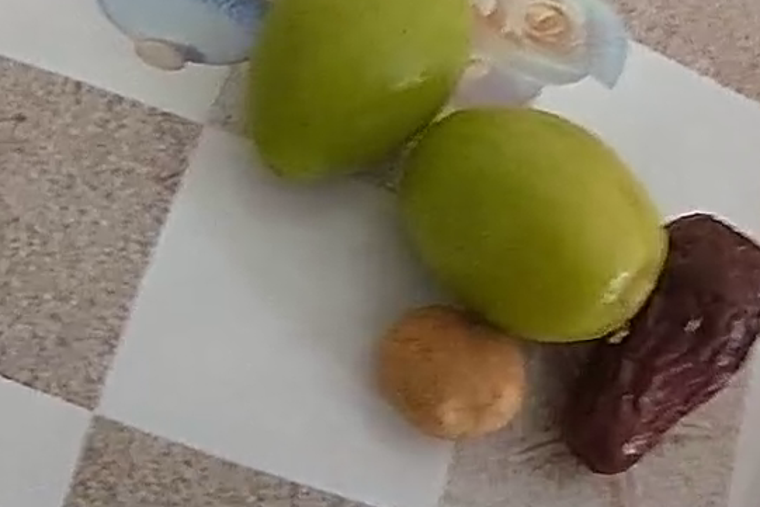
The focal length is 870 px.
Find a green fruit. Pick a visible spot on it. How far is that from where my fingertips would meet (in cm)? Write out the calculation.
Where the fingertips would meet: pixel (346, 495), depth ≈ 13.1 cm
Green fruit: pixel (526, 216), depth ≈ 14.1 cm
Ahead = object depth - fingertip depth = 14.1 - 13.1 = 1.0 cm
Right of the fingertips ≈ 3.0 cm
Down from the fingertips ≈ -4.4 cm
Total distance = sqrt(ahead^2 + right^2 + down^2) = sqrt(1.0^2 + 3.0^2 + (-4.4)^2) = 5.4 cm
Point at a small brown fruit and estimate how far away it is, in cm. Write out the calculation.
Pixel: (447, 370)
Edges: (383, 340), (517, 410)
Span in pixels = sqrt((517 - 383)^2 + (410 - 340)^2) = 151 px
Actual span ≈ 2.7 cm
Distance = focal length * actual span / span in pixels = 870 * 2.7 / 151 = 15.6 cm
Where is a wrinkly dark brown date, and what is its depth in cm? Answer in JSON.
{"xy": [689, 337], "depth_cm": 15.4}
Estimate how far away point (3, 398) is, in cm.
14.8
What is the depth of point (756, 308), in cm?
15.6
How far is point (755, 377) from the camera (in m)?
0.18
